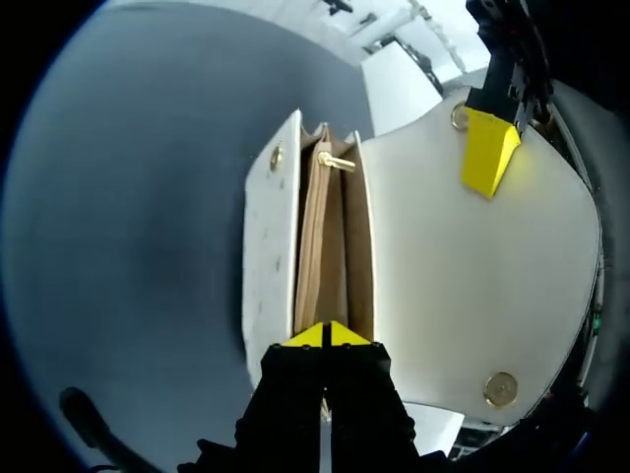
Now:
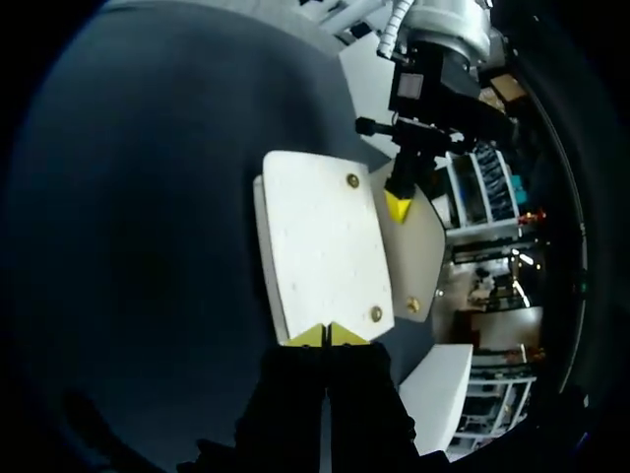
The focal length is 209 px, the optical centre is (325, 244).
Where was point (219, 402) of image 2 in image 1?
[178, 394]
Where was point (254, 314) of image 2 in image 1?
[226, 316]
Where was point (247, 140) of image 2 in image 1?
[246, 140]
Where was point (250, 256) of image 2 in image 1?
[230, 257]
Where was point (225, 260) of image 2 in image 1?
[204, 257]
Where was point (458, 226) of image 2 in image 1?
hidden
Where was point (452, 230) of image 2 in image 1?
hidden
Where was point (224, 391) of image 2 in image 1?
[186, 385]
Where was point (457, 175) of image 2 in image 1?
hidden
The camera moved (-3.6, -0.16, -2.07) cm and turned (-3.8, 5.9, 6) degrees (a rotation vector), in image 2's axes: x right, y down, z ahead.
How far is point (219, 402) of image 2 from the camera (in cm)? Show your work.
Match in image 1: (178, 394)
Lens distortion: too large to triangulate
Depth by eye ≈ 14.2 cm
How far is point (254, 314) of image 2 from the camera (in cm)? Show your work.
Match in image 1: (226, 316)
Lens distortion: too large to triangulate
Depth by eye ≈ 19.5 cm
